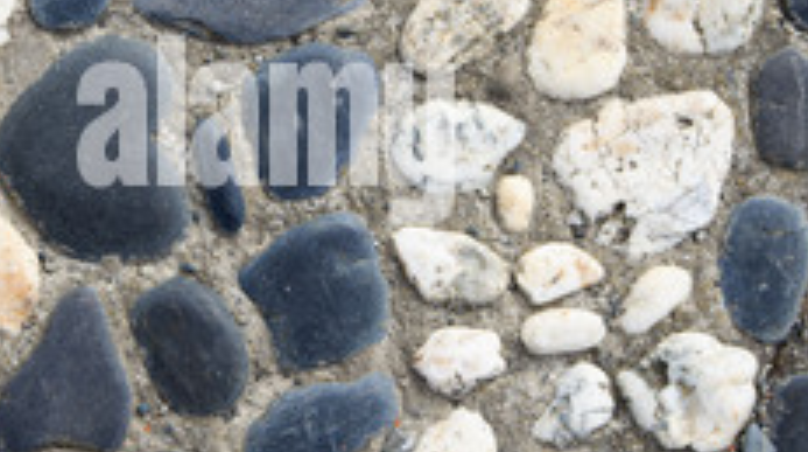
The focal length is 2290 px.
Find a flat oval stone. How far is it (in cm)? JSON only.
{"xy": [85, 159], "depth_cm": 68.1}
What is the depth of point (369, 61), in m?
0.687
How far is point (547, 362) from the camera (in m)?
0.691
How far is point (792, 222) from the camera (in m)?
0.697
